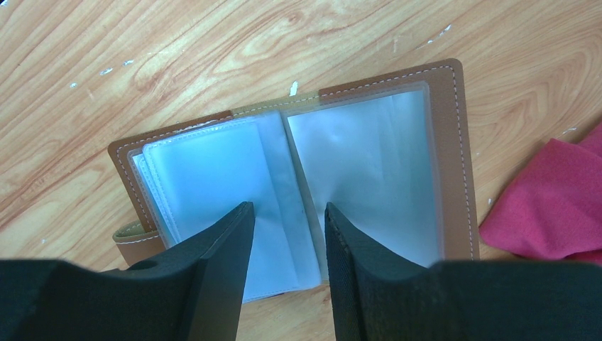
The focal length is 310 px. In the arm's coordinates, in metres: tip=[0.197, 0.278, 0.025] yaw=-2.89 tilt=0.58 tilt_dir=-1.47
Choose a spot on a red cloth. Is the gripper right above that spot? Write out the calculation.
Red cloth: at (542, 224)
Spot straight below the gripper: (286, 208)
Gap right in the image ≈ 0.124 m
Gap up in the image ≈ -0.007 m
Image right, in the arm's axes = (cos(yaw), sin(yaw)) = (cos(-2.89), sin(-2.89)) = (-0.969, -0.249)
Image up, in the arm's axes = (-sin(yaw), cos(yaw)) = (0.249, -0.969)
Move = gap right · image right + gap up · image up = 0.124 · (-0.969, -0.249) + (-0.007) · (0.249, -0.969) = (-0.122, -0.024) m
Target = tip + move = (0.197, 0.278) + (-0.122, -0.024) = (0.075, 0.254) m
Length of the move = √((-0.122)² + (-0.024)²) = 0.124 m
Lined up (within 0.02 m)? 0.124 ≥ 0.02, so no
